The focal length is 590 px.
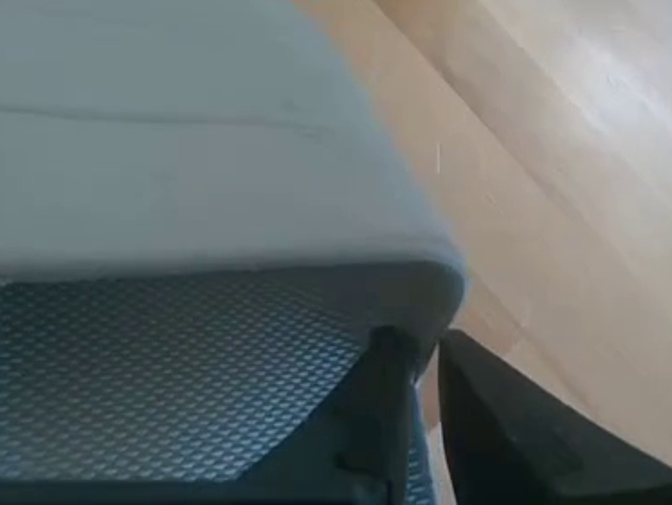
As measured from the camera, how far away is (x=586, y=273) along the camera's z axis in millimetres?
183

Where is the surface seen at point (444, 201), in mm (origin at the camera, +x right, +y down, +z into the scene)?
(33, -16, 177)

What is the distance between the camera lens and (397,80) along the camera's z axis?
19.5cm

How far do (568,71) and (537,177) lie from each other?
65 mm

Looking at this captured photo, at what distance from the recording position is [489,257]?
0.567 ft

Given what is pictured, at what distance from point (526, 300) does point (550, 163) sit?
60 millimetres

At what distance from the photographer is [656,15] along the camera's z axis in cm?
28.1

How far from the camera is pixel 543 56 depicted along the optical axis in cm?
23.0

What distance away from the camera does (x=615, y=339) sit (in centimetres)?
17.4

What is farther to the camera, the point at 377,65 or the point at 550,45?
the point at 550,45

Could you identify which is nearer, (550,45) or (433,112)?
(433,112)

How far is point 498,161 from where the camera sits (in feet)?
0.634

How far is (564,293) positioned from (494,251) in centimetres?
2.6

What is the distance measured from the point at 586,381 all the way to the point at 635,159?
0.104 m

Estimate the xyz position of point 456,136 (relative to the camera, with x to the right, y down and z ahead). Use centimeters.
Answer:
(4.0, -3.9, 19.2)

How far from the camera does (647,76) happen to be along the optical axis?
25.3 centimetres

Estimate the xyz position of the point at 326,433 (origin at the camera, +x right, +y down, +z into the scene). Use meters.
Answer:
(-0.001, 0.021, 0.067)

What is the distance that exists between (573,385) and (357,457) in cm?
12.1

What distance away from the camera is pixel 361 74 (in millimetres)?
191

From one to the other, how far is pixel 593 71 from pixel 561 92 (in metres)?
0.028

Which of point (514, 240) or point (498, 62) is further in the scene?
point (498, 62)
